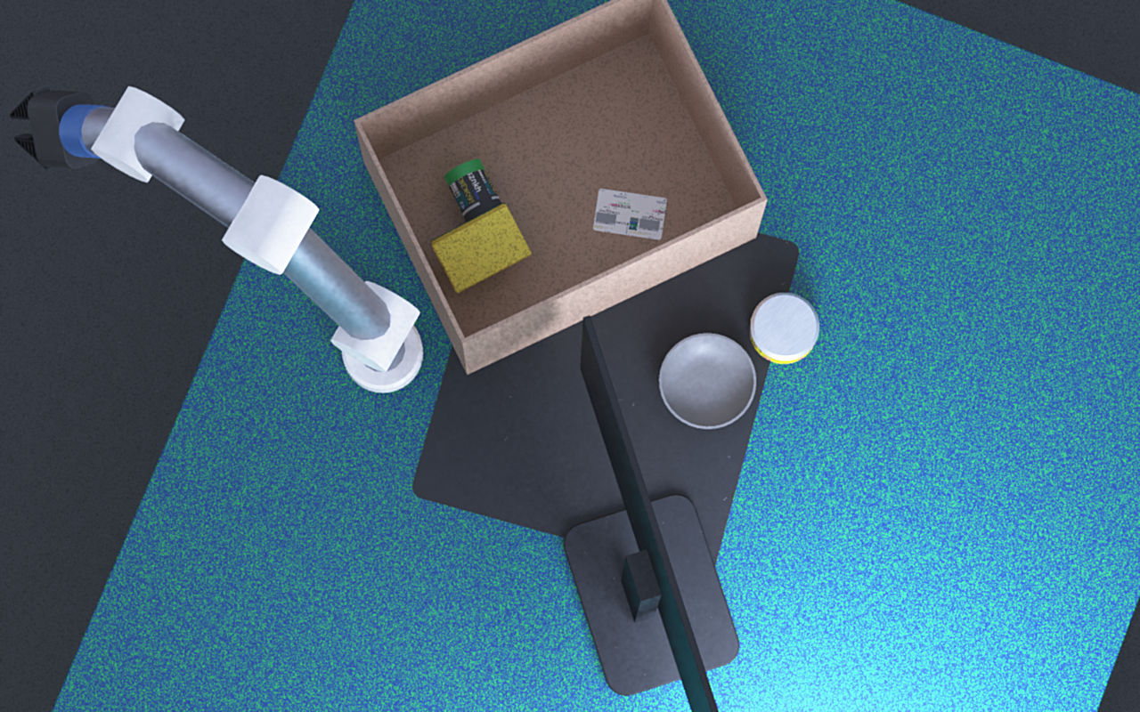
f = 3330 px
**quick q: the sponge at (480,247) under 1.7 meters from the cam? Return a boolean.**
False

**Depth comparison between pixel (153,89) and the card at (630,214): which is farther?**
Pixel (153,89).

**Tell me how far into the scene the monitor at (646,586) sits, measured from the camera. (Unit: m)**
3.80 meters.

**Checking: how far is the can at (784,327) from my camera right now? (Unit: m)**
4.10 meters.

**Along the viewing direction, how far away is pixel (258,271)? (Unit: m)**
4.15 meters.

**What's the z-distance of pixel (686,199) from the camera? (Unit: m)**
4.16 meters.

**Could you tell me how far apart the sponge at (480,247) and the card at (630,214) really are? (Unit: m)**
0.21 meters.

